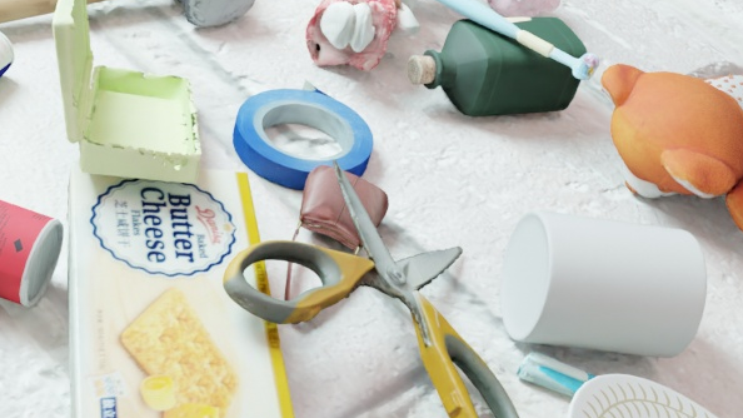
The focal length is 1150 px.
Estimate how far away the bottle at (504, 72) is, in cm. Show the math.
Endpoints: (423, 54), (586, 50)
Physical size: about 12.2 cm
Size in the image = sqrt((586 - 423)^2 + (54 - 50)^2) = 163 px
Distance from the camera = focal length * physical size / size in the image = 1150 * 12.2 / 163 = 86.1 cm
